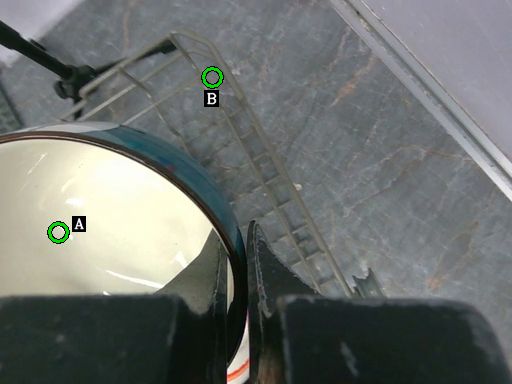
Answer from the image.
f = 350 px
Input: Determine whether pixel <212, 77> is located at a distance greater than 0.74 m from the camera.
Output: No.
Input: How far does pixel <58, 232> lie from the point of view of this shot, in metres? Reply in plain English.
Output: Pixel <58, 232> appears at a camera distance of 0.144 m.
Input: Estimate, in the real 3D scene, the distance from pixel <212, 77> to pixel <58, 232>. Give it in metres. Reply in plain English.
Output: Taking depth into account, pixel <212, 77> and pixel <58, 232> are 0.300 m apart.
